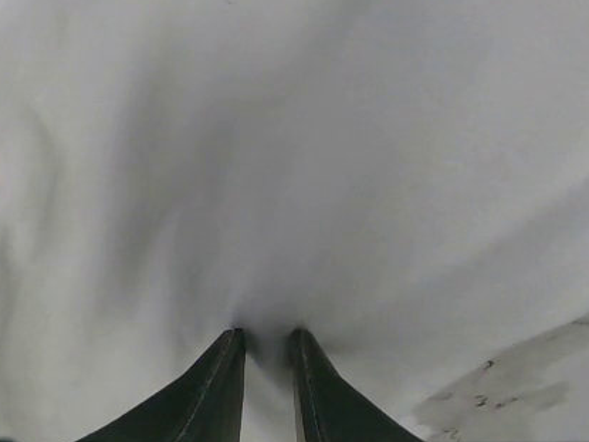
Is the white cloth at [419, 144] less than 0.1 meters from the gripper's fingertips?
A) Yes B) No
A
